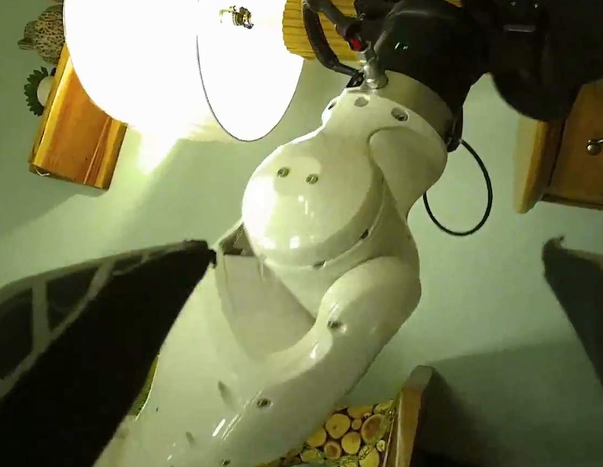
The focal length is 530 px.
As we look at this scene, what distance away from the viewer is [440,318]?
43.58 inches

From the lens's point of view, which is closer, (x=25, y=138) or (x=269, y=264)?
(x=269, y=264)

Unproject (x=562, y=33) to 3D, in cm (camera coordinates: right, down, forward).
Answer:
(17.1, -12.7, 31.1)

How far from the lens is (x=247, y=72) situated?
3.349ft

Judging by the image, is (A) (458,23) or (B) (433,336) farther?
(B) (433,336)

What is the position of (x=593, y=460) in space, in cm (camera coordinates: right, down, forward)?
(54.7, 45.5, 98.5)

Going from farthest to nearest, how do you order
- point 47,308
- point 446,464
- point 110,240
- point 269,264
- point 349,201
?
point 110,240
point 446,464
point 269,264
point 349,201
point 47,308

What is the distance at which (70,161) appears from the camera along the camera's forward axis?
4.220 feet

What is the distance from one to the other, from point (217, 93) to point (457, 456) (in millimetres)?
835

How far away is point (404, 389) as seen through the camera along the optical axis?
2.485 ft

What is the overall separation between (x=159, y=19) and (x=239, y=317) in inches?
23.92

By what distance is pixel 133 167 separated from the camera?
1359mm

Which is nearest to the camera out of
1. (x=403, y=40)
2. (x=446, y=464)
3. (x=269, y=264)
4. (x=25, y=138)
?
(x=269, y=264)

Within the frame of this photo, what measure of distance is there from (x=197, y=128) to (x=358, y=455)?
608mm

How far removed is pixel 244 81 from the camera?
1.019 m

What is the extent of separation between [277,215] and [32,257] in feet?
4.388

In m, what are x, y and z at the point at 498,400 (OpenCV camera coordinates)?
(0.381, 0.339, 1.052)

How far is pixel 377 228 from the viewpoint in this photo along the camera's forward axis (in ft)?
0.832

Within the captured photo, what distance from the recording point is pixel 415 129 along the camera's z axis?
28.2 cm

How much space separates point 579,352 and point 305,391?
0.933 metres

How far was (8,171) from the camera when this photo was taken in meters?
1.470

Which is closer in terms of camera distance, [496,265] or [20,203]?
[496,265]

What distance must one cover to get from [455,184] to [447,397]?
436 mm
